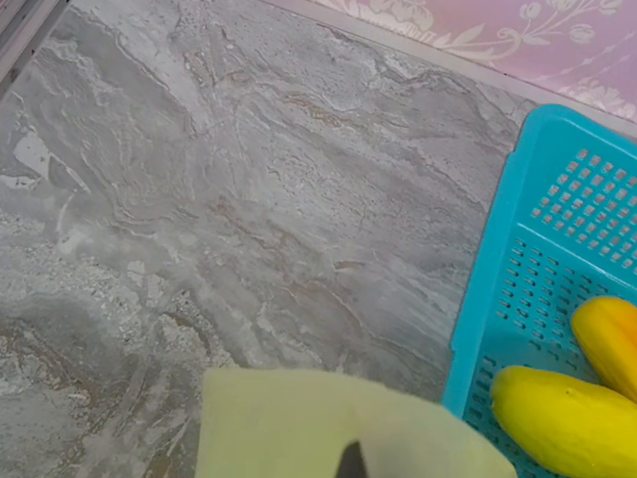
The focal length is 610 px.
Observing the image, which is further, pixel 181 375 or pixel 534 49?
pixel 534 49

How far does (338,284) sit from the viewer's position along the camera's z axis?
461 mm

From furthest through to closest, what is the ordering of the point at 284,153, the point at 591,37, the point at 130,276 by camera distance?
the point at 591,37, the point at 284,153, the point at 130,276

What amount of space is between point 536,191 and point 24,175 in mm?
376

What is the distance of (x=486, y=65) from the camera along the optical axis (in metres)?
0.591

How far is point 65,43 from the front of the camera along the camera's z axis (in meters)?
0.492

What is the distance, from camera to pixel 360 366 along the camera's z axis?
17.36 inches

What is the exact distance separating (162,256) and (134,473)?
0.407 ft

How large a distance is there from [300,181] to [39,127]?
0.629 feet

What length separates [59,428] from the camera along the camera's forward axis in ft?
1.297

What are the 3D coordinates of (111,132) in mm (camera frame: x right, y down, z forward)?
(-152, -77, 472)

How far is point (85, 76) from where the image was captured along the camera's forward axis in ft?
1.590

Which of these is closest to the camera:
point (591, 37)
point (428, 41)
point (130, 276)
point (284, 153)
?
point (130, 276)

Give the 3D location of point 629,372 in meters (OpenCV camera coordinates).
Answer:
(0.219, 0.085, 0.435)

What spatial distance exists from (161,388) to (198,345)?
32 millimetres

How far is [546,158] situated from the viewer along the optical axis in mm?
452

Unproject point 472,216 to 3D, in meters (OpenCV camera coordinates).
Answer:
(0.128, -0.020, 0.506)

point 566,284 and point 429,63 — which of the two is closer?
point 566,284

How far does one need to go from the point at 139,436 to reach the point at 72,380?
51 mm

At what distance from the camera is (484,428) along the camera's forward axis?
44.3 centimetres

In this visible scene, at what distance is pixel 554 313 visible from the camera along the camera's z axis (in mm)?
487

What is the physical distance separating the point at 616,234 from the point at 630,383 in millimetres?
109
